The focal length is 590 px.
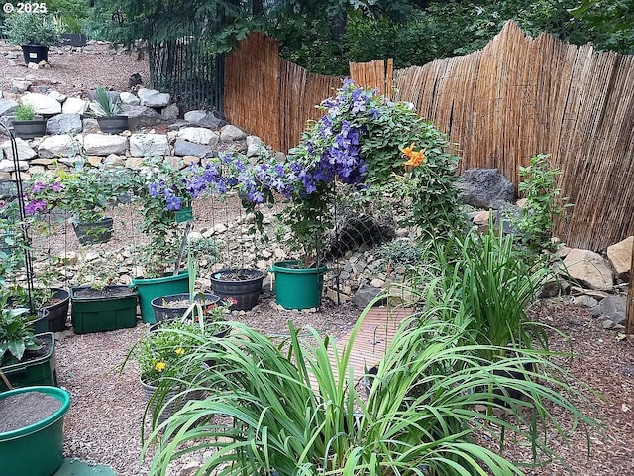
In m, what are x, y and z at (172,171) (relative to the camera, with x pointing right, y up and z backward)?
(-1.00, 0.47, -4.12)

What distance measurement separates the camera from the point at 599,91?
13.1ft

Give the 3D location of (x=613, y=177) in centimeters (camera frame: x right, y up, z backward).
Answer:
(197, 40, -393)

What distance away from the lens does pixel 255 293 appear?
13.4 feet

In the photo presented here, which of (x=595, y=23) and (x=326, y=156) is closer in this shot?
(x=595, y=23)

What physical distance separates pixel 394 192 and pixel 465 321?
152cm

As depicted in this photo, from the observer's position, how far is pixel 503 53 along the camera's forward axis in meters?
4.93

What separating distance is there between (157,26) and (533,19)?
4.96 meters

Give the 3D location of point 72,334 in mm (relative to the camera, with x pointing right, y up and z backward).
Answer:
(-1544, -611, -3738)

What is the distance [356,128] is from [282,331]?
1.33 m

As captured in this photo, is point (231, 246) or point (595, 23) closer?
point (595, 23)

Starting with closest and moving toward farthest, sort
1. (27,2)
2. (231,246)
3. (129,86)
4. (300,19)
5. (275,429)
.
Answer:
(275,429) → (231,246) → (300,19) → (129,86) → (27,2)

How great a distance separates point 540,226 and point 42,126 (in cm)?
706

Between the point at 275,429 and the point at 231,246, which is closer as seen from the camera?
the point at 275,429

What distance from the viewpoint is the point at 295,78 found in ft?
25.3

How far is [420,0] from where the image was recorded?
400 inches

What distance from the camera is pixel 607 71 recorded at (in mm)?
3965

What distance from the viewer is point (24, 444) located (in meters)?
2.03

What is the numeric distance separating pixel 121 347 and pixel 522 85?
3.58 metres

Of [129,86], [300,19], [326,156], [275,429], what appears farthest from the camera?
[129,86]

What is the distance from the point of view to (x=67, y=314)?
3.89m

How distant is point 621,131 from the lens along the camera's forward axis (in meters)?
3.88

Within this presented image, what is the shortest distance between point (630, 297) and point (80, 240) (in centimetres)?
445
